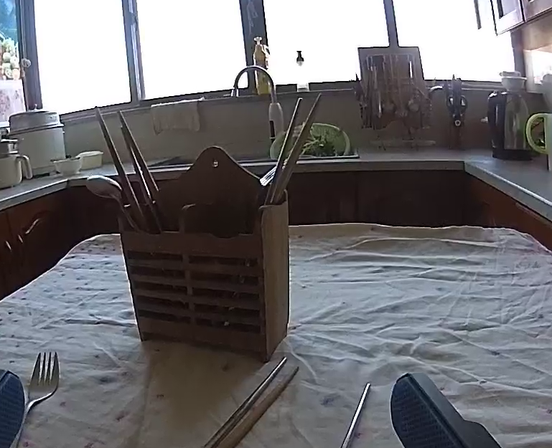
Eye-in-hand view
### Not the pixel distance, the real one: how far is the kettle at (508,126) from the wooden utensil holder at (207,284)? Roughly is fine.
about 1.3 m

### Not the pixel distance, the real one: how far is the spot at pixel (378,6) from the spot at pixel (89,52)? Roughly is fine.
about 1.6 m

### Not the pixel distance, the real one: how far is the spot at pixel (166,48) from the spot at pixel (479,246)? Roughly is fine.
about 2.0 m

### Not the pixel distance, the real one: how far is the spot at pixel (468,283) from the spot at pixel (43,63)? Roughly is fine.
about 2.6 m

